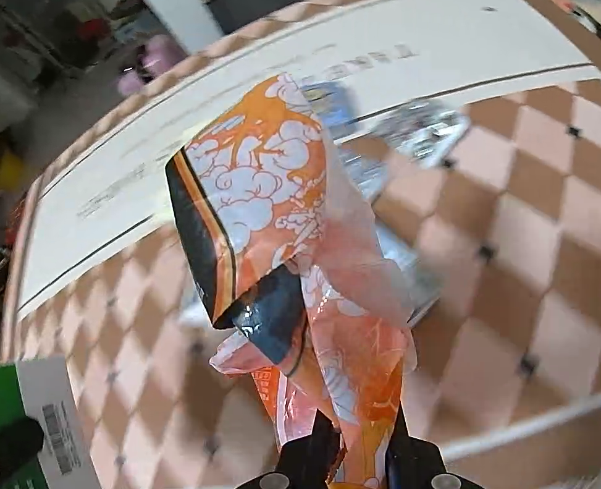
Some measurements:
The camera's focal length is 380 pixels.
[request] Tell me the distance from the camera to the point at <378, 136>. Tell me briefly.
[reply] The point at <378, 136> sits about 32 centimetres away.
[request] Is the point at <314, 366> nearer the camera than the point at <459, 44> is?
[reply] Yes.
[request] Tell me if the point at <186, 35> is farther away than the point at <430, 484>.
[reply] Yes.
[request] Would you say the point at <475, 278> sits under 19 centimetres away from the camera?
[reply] No.
